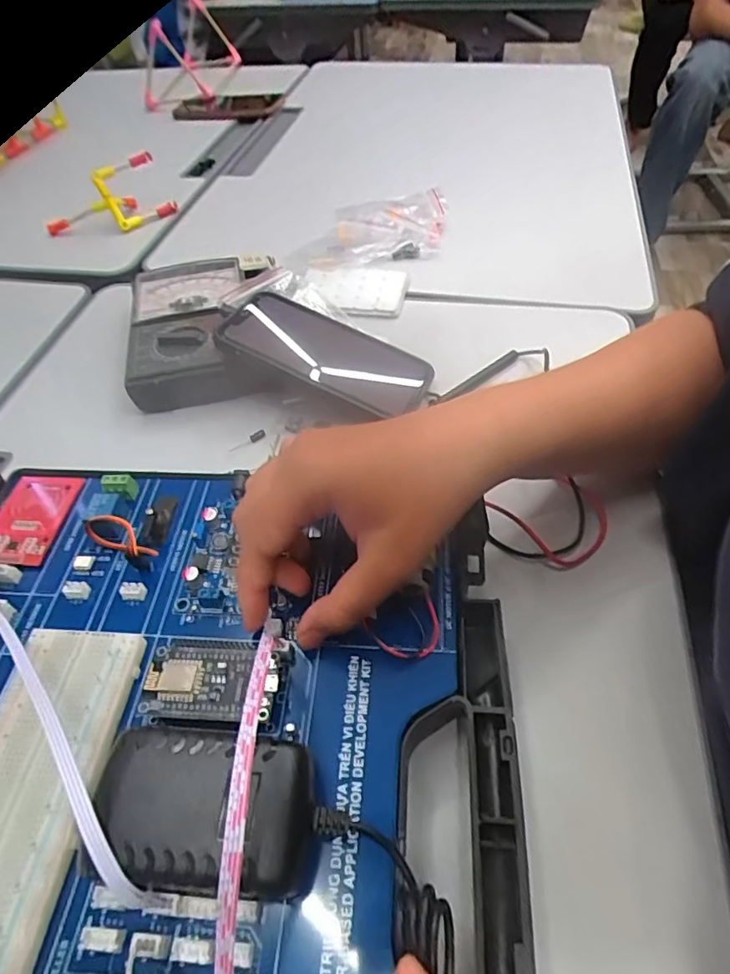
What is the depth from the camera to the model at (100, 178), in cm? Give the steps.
Opposite edges: (47, 231), (178, 207)
Physical size across the view ≈ 14.8 cm
Size in pixels = √((178 − 47)² + (231 − 207)²) = 133 px
Focal length ≈ 560 px
Depth = focal length × physical size ÷ size in pixels = 560 × 14.8 ÷ 133 = 62.3 cm
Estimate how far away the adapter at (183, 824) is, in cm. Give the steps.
Opposite edges: (95, 810), (314, 810)
Physical size across the view ≈ 8.0 cm
Size in pixels = 314 − 95 = 219 px
Depth = focal length × physical size ÷ size in pixels = 560 × 8.0 ÷ 219 = 20.5 cm
